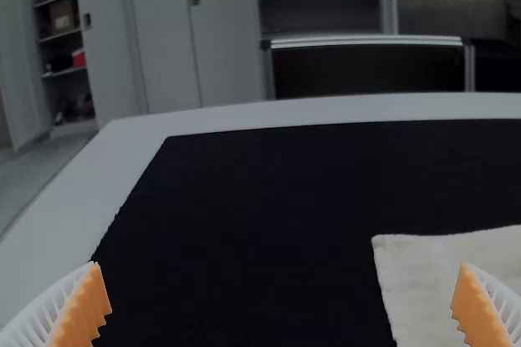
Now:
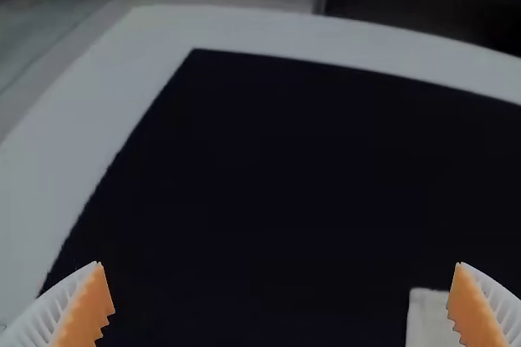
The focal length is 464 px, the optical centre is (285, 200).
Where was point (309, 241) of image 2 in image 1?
[282, 225]
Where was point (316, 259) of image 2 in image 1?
[290, 233]
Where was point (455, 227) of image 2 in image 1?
[402, 198]
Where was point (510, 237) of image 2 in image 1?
[454, 195]
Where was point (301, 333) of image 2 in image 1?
[286, 273]
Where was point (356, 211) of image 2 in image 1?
[318, 203]
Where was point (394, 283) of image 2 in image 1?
[356, 235]
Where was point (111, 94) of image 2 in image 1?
[109, 180]
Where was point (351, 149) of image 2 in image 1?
[308, 173]
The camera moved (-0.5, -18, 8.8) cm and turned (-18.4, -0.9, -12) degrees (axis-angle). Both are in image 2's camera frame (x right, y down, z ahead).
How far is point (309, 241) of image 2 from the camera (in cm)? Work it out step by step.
Match in image 1: (282, 225)
Lens distortion: small
Without the rotation = (282, 225) rotated by (18.4, 0.9, 12) degrees = (300, 74)
Parallax in y = 74 - 241 = -167 px
Pixels from centre = 74 - 200 = -126 px
Depth = (focal length * move down - pixels from centre * move ahead) / parallax = (464 * (-18) - (-126) * 8.8) / (-167) = (-8352 - (-1108.8)) / (-167) = -7243.2 / (-167) = 43.4 cm
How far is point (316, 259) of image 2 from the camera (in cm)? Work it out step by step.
Match in image 1: (290, 233)
Lens distortion: small
Without the rotation = (290, 233) rotated by (18.4, 0.9, 12) degrees = (306, 84)
Parallax in y = 84 - 259 = -175 px
Pixels from centre = 84 - 200 = -116 px
Depth = (focal length * move down - pixels from centre * move ahead) / parallax = (464 * (-18) - (-116) * 8.8) / (-175) = (-8352 - (-1020.8)) / (-175) = -7331.2 / (-175) = 41.9 cm
